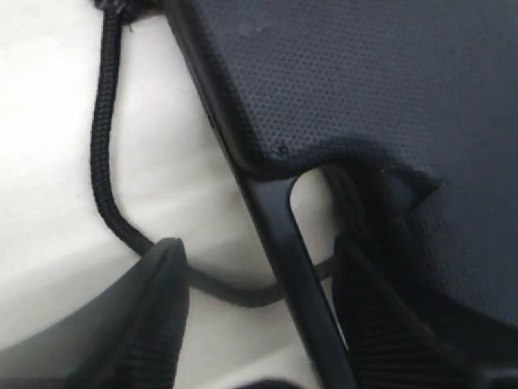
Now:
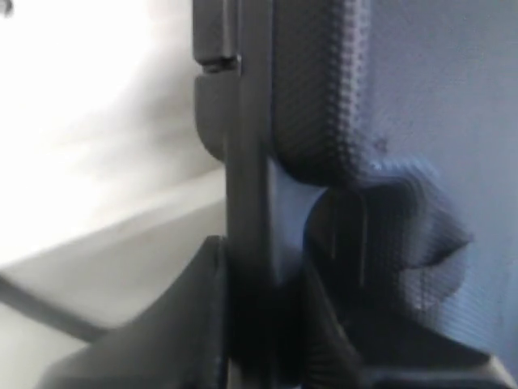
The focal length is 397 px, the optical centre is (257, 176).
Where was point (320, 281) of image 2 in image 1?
on the gripper
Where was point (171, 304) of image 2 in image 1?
on the gripper
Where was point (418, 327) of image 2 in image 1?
on the gripper
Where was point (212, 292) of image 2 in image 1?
on the gripper
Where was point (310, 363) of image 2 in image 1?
on the gripper
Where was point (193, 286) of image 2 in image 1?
on the gripper
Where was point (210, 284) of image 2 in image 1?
on the gripper
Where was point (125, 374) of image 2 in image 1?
on the gripper
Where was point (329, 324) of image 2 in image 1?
on the gripper
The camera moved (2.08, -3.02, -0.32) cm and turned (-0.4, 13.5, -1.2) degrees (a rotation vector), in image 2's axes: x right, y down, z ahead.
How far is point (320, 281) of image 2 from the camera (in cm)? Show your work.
In image 1: it moves with the camera, so can't triangulate
Estimated depth ≈ 8.7 cm
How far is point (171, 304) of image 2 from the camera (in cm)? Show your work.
In image 1: it moves with the camera, so can't triangulate
Estimated depth ≈ 7.8 cm
